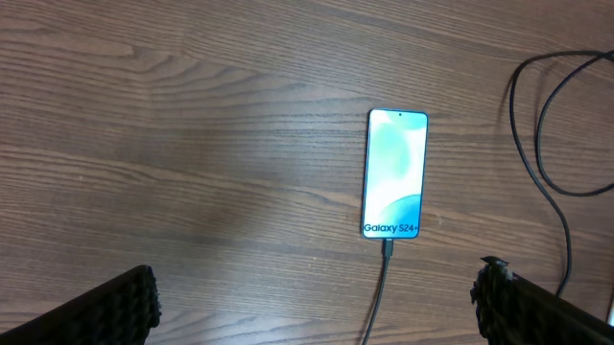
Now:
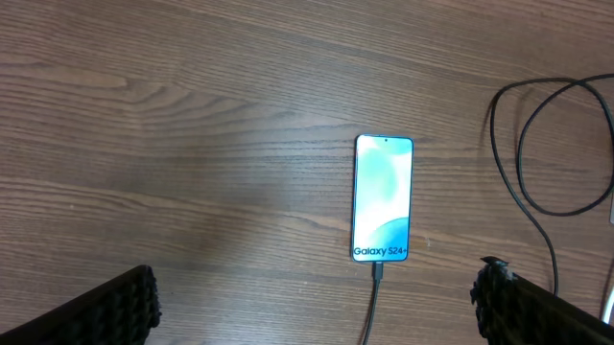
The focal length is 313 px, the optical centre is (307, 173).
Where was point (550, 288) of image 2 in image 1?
[561, 271]
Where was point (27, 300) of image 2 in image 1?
[41, 269]
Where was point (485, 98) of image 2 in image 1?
[506, 71]
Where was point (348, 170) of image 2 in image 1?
[360, 145]
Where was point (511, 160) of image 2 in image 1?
[530, 138]
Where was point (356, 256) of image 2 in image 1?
[366, 232]
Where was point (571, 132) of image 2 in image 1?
[595, 109]
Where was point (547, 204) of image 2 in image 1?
[564, 184]
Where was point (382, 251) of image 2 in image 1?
[392, 228]
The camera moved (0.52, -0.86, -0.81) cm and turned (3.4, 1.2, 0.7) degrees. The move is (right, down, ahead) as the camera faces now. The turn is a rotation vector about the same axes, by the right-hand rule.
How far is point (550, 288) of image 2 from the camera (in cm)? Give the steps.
In image 1: (561, 271)
Lens distortion: small
With the camera's turn undone = (561, 271) rotated by (-3.4, -1.2, -0.7) degrees = (557, 287)
Shift in x = 557 - 550 = 7 px, too small to triangulate
Estimated depth ~ 45.3 cm
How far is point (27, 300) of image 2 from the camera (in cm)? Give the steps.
In image 1: (41, 269)
Lens distortion: small
With the camera's turn undone = (41, 269) rotated by (-3.4, -1.2, -0.7) degrees = (25, 295)
Shift in y = 295 - 300 = -5 px, too small to triangulate
Estimated depth ~ 32.5 cm
